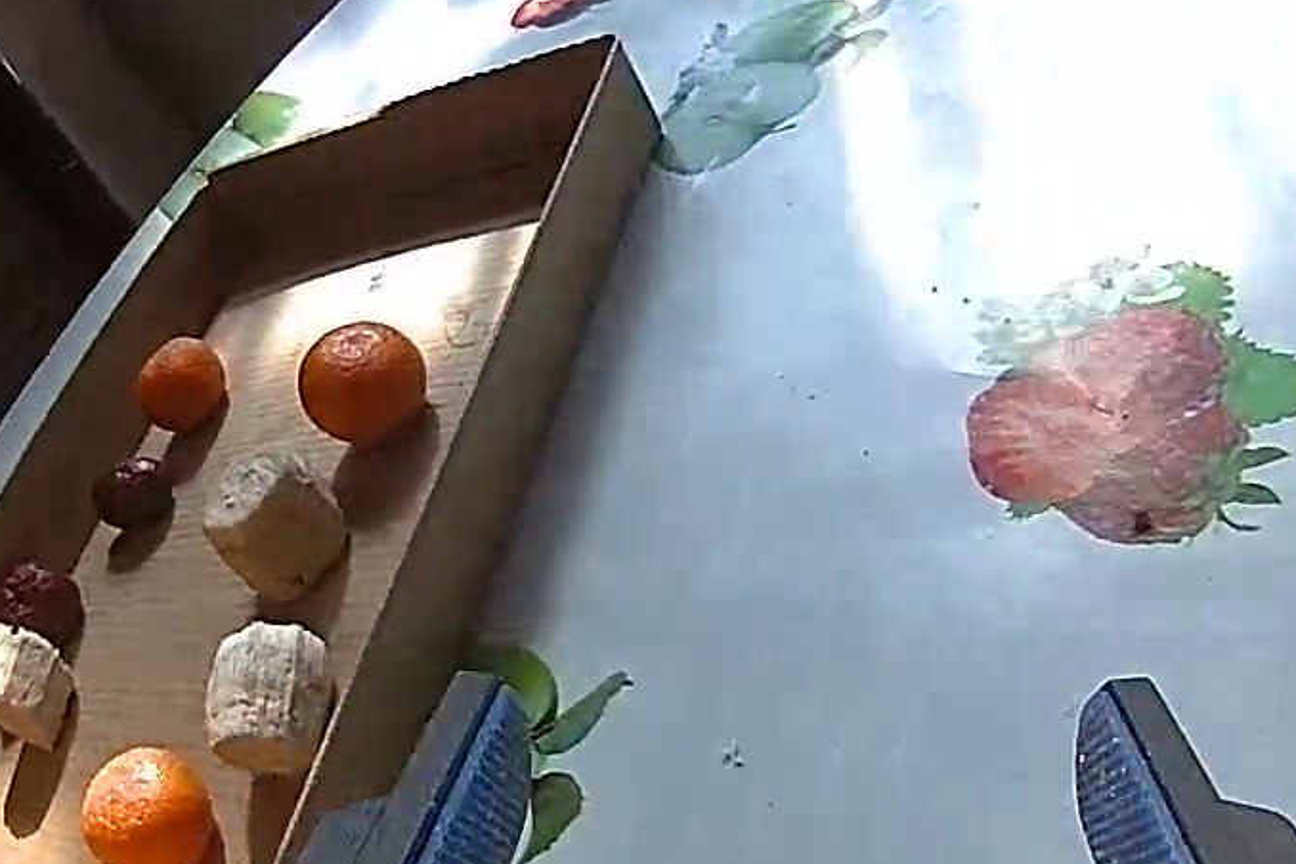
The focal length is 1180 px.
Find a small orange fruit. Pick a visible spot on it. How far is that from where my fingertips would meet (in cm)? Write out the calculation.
Where the fingertips would meet: pixel (805, 714), depth ~ 12.9 cm
Small orange fruit: pixel (362, 377), depth ~ 29.2 cm
Forward = object depth - fingertip depth = 29.2 - 12.9 = 16.3 cm
Right of the fingertips ~ -11.4 cm
Down from the fingertips ~ -4.0 cm
Distance = sqrt(forward**2 + right**2 + down**2) = sqrt(16.3**2 + (-11.4)**2 + (-4.0)**2) = 20.3 cm
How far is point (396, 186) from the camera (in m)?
0.40
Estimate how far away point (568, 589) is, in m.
0.25
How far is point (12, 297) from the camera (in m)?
1.71
